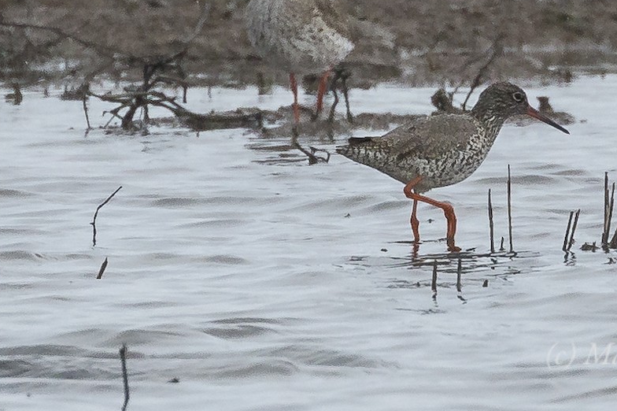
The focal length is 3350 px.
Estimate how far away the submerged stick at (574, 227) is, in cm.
1789.1
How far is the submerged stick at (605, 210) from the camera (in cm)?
1795.3
